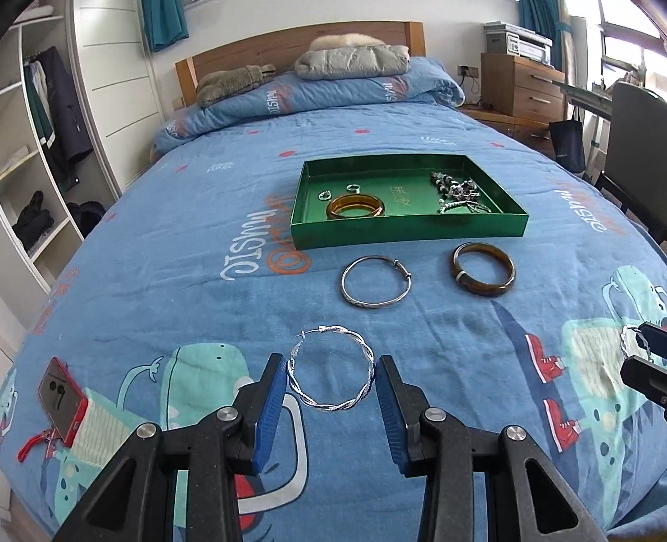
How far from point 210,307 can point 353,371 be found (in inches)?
6.60

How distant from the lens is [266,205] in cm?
42.5

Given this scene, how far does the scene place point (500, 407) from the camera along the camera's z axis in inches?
6.53

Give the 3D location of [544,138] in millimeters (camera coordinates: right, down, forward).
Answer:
(1429, -927, 1318)

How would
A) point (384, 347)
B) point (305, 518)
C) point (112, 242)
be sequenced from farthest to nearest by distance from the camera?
point (112, 242), point (384, 347), point (305, 518)

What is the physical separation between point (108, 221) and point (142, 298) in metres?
0.517

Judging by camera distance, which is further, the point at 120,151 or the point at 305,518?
the point at 120,151

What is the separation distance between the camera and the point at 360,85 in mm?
1085

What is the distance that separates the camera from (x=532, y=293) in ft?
0.776

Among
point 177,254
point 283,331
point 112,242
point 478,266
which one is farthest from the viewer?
point 112,242

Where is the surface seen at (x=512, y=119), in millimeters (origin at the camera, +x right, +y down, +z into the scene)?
(1113, -969, 1274)

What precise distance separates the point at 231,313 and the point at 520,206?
0.377 metres

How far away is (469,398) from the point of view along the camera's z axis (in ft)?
0.583

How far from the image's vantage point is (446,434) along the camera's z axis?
6.4cm

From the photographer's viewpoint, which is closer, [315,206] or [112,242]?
[315,206]

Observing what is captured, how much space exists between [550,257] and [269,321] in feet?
1.125

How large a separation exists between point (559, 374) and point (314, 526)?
0.233 meters

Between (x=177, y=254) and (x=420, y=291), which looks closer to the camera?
(x=420, y=291)

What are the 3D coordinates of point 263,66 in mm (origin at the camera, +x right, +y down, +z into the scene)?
(-346, -1034, 1087)

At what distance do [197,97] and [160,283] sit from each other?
4.081 feet

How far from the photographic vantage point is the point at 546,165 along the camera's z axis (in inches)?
20.39

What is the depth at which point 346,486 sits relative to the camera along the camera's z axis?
0.484 feet

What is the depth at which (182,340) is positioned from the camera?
0.250 m
